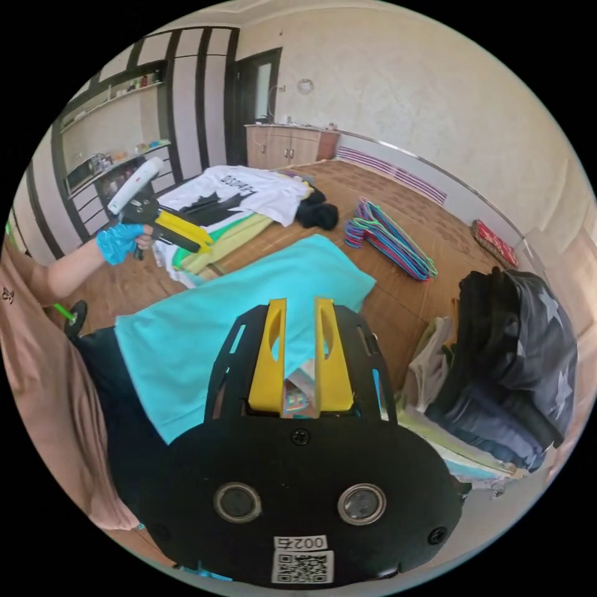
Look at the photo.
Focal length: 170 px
1. Distance of the point at (430,239) from the lens?
[A] 152.1 inches
[B] 34.2 inches
[C] 72.2 inches
B
2. Which of these is closer to the viewer: the point at (257,156) or the point at (331,427)?
[A] the point at (257,156)
[B] the point at (331,427)
B
3. The point at (331,427) to the point at (364,173), how far?
[A] 51.0 inches
[B] 86.7 inches
B
